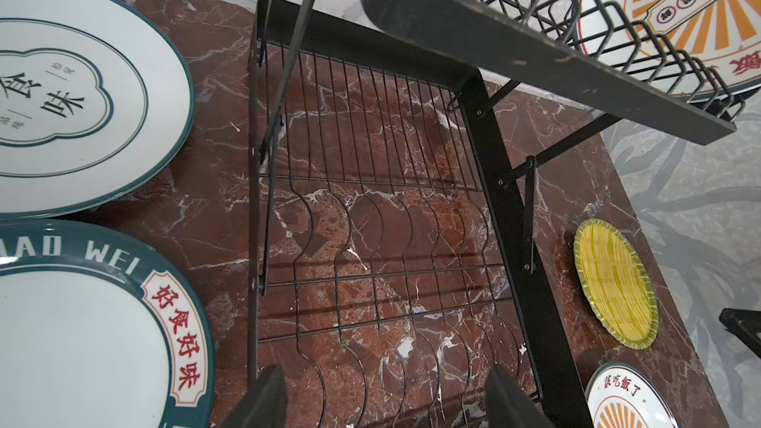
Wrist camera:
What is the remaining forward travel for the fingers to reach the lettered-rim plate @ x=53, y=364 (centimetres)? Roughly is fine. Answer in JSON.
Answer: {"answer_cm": 7}
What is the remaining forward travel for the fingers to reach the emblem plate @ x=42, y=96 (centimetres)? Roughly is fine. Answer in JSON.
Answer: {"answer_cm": 19}
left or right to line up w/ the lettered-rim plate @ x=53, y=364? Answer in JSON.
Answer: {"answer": "left"}
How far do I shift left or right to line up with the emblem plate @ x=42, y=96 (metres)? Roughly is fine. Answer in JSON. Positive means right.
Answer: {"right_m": -0.26}
